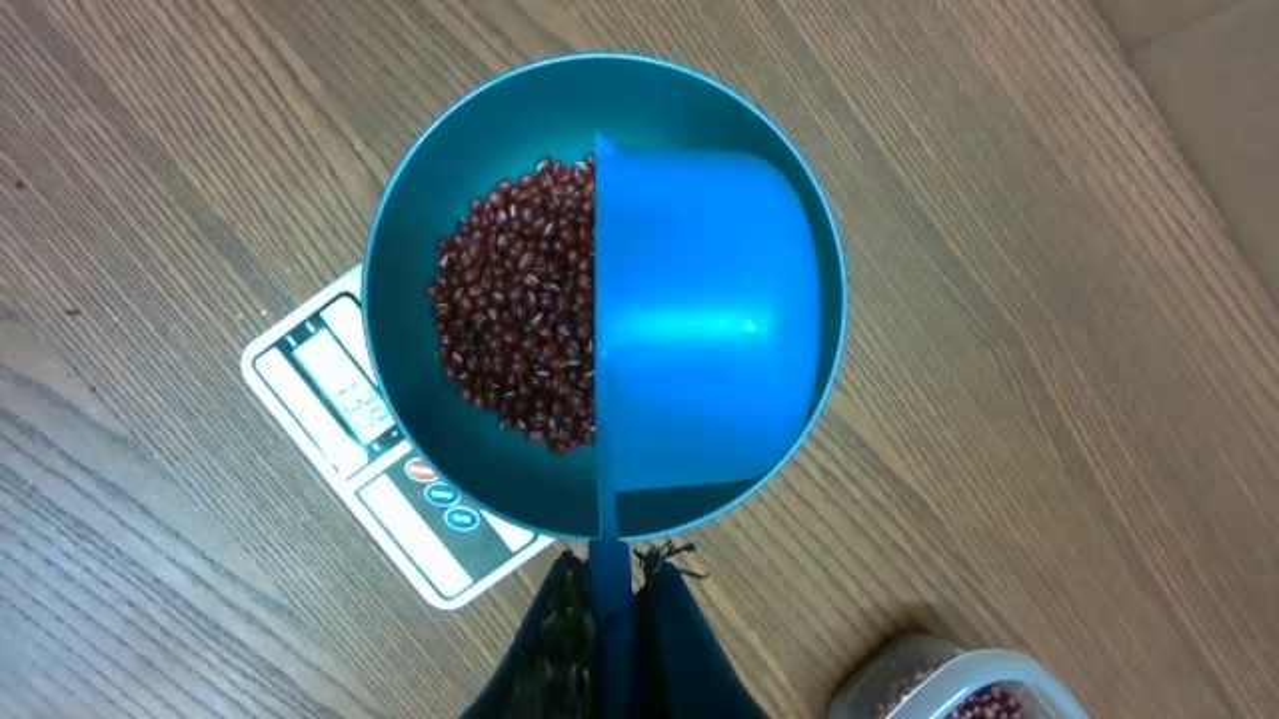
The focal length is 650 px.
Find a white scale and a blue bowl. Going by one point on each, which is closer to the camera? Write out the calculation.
White scale: at (454, 548), depth ≈ 29.8 cm
Blue bowl: at (636, 98), depth ≈ 24.0 cm
Comparison: 24.0 < 29.8
Closer to the camera: blue bowl
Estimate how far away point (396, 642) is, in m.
0.31
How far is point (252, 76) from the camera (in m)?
0.29
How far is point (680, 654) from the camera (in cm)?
6.4
